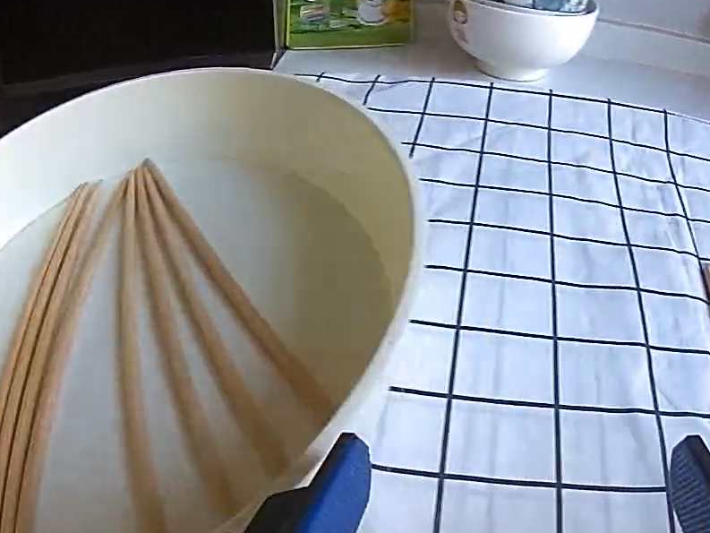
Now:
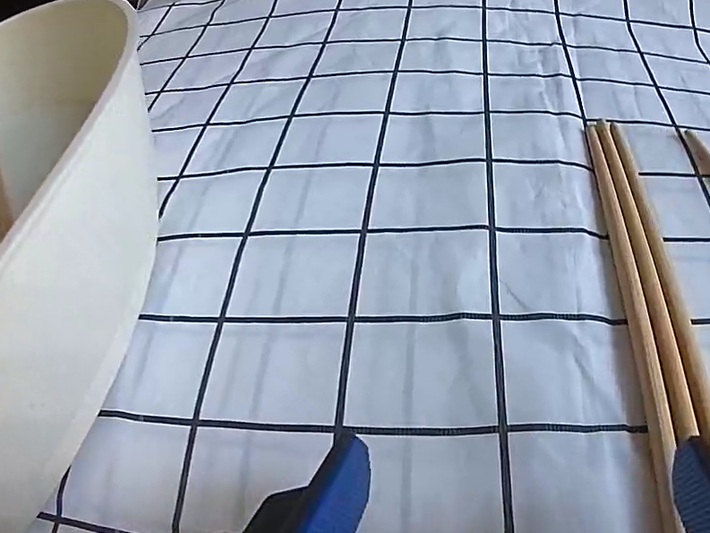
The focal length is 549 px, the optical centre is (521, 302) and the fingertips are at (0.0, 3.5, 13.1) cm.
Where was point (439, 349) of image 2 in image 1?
[621, 434]
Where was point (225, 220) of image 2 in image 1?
[434, 311]
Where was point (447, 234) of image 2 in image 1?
[615, 347]
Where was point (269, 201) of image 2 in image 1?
[471, 300]
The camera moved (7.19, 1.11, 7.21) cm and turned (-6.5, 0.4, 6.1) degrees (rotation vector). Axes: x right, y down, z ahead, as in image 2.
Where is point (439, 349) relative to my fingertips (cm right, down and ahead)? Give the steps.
Same point in image 1: (621, 434)
Lens distortion: small
With the camera's turn undone = (621, 434) rotated by (6.5, -0.4, -6.1) degrees = (625, 359)
Parallax in x = 625 - 439 = 186 px
Pixels from centre = 625 - 521 = 104 px
Depth = (focal length * move right - pixels from centre * move ahead) / parallax = (549 * 7.19 - 104 * 7.21) / 186 = (3947.31 - 749.84) / 186 = 3197.47 / 186 = 17.2 cm
Right of the camera = (x - centre x) * depth / focal length = (439 - 521) * 17.2 / 549 = -2.6 cm
Down from the camera = (y - centre y) * depth / focal length = (349 - 302) * 17.2 / 549 = 1.5 cm
From the fingertips = (right, down, depth) - fingertips = (-2.6, 1.5, 17.2) - (0.0, 3.5, 13.1) = (-2.6, -2.0, 4.1) cm
Between the fingers? no
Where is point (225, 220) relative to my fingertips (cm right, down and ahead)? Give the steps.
Same point in image 1: (434, 311)
Lens distortion: too large to triangulate
Estimated depth ≈ 19.2 cm
Right of the camera ≈ -11.7 cm
Down from the camera ≈ -3.2 cm
From the fingertips = (right, down, depth) - fingertips = (-11.7, -3.2, 19.2) - (0.0, 3.5, 13.1) = (-11.7, -6.7, 6.1) cm
Between the fingers? no
